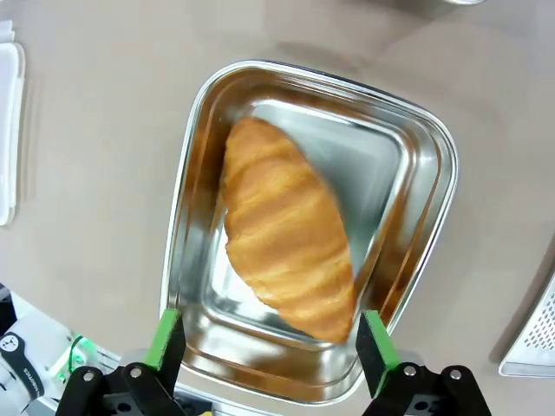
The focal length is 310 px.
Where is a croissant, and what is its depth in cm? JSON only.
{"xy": [286, 243], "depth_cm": 15.9}
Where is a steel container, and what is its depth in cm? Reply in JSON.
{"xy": [416, 165], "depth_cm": 16.5}
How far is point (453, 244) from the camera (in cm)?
19.2
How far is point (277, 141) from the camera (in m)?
0.165
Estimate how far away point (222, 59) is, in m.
0.176
